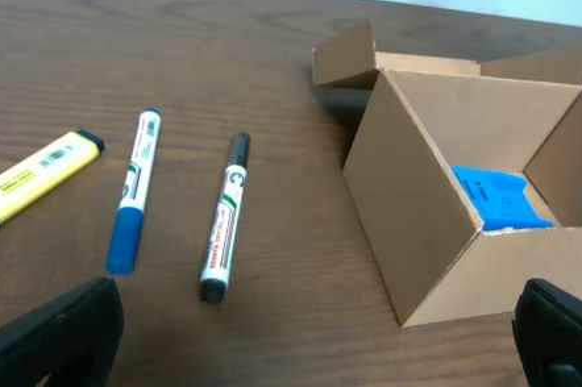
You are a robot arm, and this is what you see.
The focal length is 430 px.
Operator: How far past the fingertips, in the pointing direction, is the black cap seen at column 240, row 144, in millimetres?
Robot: 225
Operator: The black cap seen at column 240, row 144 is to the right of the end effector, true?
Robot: No
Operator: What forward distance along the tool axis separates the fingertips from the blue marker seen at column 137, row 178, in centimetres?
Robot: 17.0
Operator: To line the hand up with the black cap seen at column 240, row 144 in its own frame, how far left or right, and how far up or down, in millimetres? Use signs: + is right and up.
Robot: (-57, -67)
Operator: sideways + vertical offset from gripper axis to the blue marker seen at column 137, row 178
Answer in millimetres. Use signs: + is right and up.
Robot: (-115, -66)
